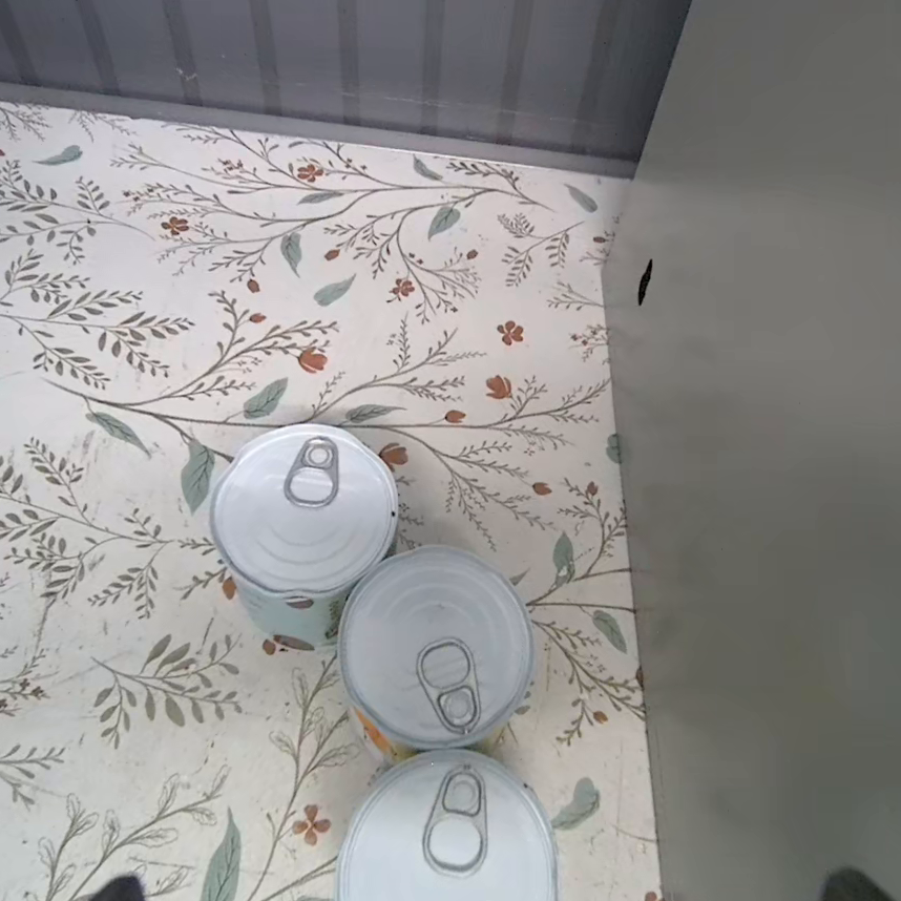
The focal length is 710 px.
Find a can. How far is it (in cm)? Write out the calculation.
Location: (304, 506)
Edge pixels: (217, 480), (369, 570)
Size in pixels = sqrt((369 - 217)**2 + (570 - 480)**2) = 177 px
True size ~ 7.3 cm
Distance from the camera = focal length * true size / size in pixels = 710 * 7.3 / 177 = 29.3 cm
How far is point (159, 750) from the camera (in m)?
0.30
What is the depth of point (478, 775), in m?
0.25
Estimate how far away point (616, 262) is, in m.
0.42
